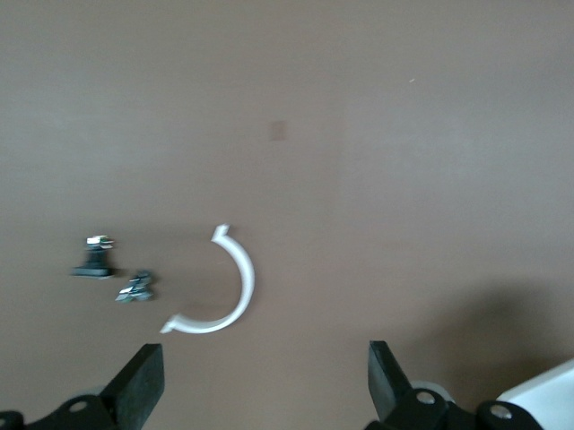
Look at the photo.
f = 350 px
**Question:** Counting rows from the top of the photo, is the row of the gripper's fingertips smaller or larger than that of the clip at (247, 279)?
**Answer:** larger

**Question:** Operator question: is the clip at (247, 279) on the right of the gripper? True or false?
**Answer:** false

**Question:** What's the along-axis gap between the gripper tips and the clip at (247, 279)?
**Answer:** approx. 37.4 centimeters

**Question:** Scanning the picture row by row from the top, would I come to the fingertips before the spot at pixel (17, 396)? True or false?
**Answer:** true

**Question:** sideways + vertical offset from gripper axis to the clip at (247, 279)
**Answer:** left by 5.6 centimeters, down by 6.6 centimeters

